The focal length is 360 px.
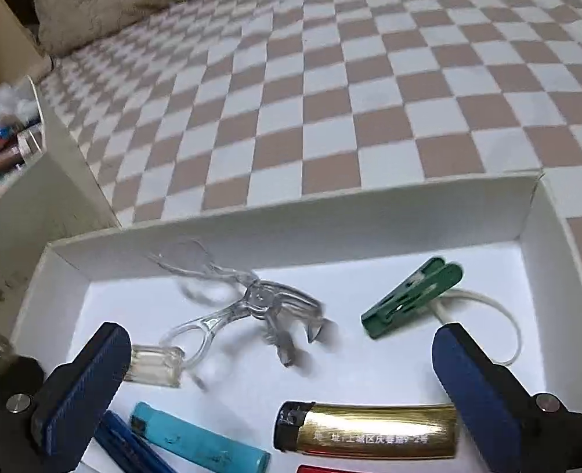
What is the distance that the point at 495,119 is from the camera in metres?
0.21

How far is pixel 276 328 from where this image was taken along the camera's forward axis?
0.18m

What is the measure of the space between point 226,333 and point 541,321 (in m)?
0.17

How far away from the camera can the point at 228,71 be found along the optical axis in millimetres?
350

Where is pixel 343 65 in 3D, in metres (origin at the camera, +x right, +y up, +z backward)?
(0.047, 0.152, -0.291)

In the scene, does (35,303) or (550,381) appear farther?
(35,303)

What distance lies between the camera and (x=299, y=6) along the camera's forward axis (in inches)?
15.25

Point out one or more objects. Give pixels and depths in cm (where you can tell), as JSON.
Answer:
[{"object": "green clothes peg", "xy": [414, 300], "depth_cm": 15.1}, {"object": "white box", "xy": [292, 225], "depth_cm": 17.4}, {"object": "clear eyelash curler", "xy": [257, 306]}]

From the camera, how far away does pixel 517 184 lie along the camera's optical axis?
0.434 feet

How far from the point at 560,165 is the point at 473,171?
62 millimetres

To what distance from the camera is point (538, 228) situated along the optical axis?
0.14 meters

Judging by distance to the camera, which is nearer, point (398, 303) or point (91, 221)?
point (398, 303)

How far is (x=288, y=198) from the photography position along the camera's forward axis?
0.768ft

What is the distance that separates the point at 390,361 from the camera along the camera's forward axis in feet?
0.51

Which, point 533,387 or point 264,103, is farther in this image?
point 264,103

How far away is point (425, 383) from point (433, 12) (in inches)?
13.78

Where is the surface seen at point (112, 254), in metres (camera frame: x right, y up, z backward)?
(-0.119, -0.013, -0.219)

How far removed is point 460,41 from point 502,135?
127 mm
